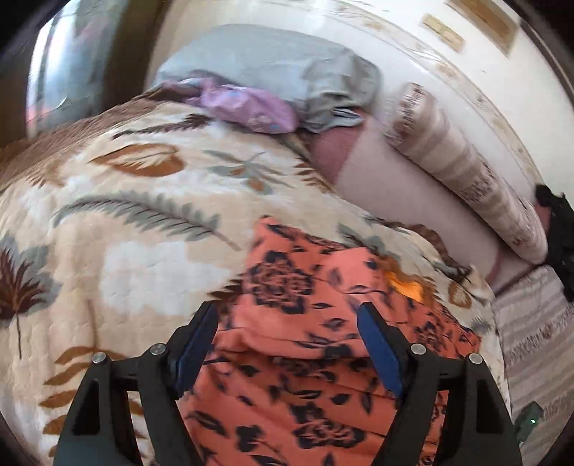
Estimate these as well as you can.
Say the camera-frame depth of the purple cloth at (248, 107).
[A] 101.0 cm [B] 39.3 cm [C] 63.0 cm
B

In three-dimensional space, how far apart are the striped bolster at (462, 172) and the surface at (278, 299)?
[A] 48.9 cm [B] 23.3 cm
A

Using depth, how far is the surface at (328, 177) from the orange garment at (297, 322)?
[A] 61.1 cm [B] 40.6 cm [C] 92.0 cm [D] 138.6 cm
B

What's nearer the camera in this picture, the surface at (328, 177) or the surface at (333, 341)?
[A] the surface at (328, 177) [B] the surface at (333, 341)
B

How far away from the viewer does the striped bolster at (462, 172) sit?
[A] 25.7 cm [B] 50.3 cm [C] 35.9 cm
C

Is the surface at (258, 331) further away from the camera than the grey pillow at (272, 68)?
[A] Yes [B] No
B

